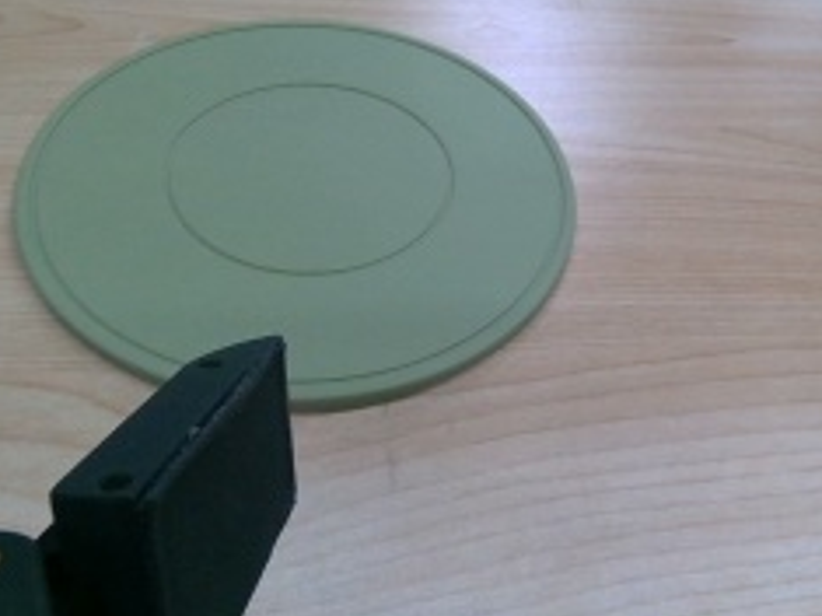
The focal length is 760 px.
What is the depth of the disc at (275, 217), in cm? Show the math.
Real size: about 15.3 cm
Edges: (15, 217), (571, 217)
Apparent size = 571 - 15 = 556 px
Distance from the camera = focal length * real size / apparent size = 760 * 15.3 / 556 = 20.9 cm
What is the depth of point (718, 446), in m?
0.20
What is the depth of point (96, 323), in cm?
18.5
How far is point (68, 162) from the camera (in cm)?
21.4
